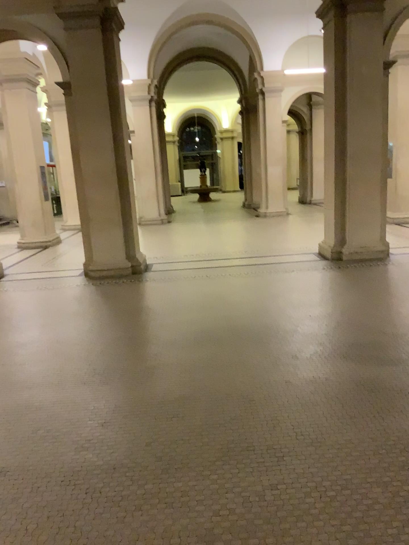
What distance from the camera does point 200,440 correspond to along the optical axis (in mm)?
2816

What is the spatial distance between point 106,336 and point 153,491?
246 cm

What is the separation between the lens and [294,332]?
4523 mm

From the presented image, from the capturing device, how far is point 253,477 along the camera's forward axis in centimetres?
246

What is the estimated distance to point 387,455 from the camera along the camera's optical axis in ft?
8.43

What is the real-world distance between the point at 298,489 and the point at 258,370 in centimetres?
143

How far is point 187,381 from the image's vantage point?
363cm

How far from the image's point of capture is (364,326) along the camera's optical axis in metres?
4.56

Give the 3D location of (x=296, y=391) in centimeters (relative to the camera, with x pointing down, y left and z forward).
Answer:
(93, -68, 336)

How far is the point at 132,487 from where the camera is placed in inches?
96.0

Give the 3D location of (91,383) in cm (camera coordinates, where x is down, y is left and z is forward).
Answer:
(95, 91, 369)

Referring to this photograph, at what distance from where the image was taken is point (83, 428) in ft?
10.00

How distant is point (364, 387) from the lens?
3.34 m

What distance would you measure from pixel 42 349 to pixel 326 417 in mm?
2806

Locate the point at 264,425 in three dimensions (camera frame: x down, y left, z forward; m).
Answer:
(1.03, -0.39, 2.94)

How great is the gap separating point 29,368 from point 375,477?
2.97 metres

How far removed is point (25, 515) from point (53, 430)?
79 cm
